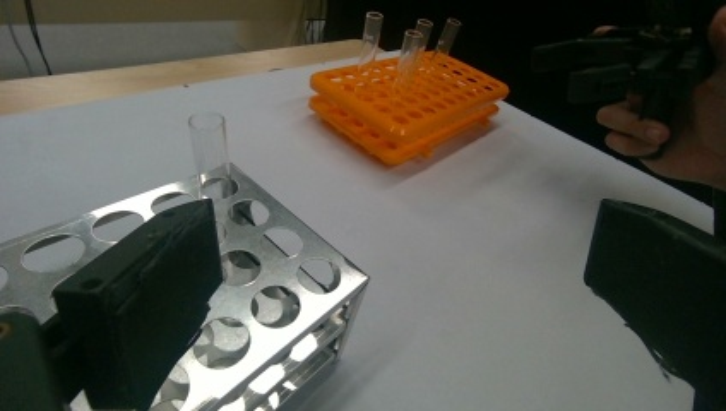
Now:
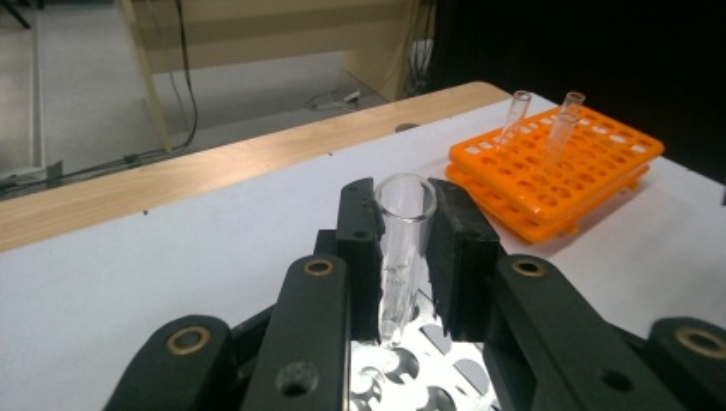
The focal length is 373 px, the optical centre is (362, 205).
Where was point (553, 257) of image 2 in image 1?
[410, 179]
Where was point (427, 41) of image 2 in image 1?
[321, 22]
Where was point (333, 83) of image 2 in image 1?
hidden
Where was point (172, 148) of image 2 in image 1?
hidden
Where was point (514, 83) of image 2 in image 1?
hidden
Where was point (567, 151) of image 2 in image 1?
[426, 86]
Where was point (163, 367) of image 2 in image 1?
on the gripper
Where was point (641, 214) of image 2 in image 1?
[491, 147]
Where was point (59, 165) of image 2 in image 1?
out of view
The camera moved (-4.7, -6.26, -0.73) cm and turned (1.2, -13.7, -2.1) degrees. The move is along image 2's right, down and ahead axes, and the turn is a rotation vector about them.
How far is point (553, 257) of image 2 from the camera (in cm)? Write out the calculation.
Same point in image 1: (410, 179)
Lens distortion: small
Corrected for the turn = (410, 179) rotated by (-1.2, 13.7, 2.1) degrees = (506, 189)
Parallax in y = 189 - 257 = -68 px
Pixels from centre = 189 - 205 = -16 px
Depth = (focal length × move down - pixels from centre × move ahead) / parallax = (373 × (-6.26) - (-16) × (-0.73)) / (-68) = (-2334.98 - 11.68) / (-68) = -2346.66 / (-68) = 34.5 cm
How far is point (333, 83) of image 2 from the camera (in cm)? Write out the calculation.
Same point in image 1: hidden, so can't triangulate
Depth by eye ≈ 217.3 cm
